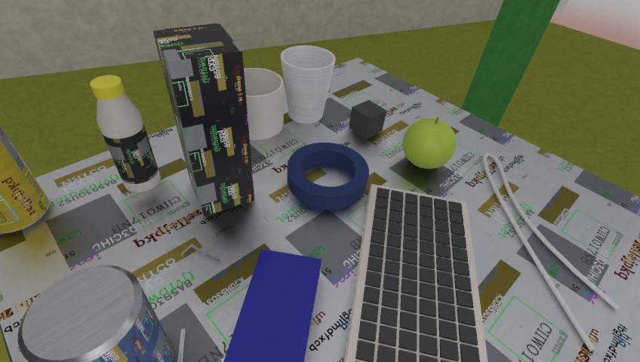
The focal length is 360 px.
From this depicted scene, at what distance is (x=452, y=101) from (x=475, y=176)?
2177mm

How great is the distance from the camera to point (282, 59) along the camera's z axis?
544 millimetres

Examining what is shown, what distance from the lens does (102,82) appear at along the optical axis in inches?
15.05

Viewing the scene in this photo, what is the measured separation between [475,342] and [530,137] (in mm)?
2299

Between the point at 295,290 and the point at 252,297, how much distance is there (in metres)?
0.04

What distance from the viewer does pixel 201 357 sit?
0.33 metres

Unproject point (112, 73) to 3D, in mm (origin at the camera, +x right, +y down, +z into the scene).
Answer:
(-1442, -746, 2480)

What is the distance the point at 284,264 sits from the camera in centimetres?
36.7

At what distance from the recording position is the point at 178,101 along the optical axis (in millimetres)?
333

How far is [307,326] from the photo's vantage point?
32.2 cm

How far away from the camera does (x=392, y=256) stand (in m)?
0.40

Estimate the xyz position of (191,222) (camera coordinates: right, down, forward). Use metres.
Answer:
(-0.158, 0.050, 0.438)

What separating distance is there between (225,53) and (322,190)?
8.10 inches

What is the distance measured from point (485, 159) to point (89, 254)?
1.814 feet

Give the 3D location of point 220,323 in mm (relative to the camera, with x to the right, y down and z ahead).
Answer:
(-97, 139, 350)

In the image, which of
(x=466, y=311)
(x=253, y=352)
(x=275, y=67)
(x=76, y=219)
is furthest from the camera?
(x=275, y=67)

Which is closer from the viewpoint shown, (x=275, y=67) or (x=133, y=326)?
(x=133, y=326)

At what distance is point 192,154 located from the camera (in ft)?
1.24

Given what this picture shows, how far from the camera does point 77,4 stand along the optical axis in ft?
7.37

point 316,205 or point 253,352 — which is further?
point 316,205

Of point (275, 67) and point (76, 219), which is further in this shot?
point (275, 67)

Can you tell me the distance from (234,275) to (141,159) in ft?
0.62

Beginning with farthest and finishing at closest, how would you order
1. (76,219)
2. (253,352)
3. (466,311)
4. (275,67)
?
(275,67) > (76,219) > (466,311) > (253,352)
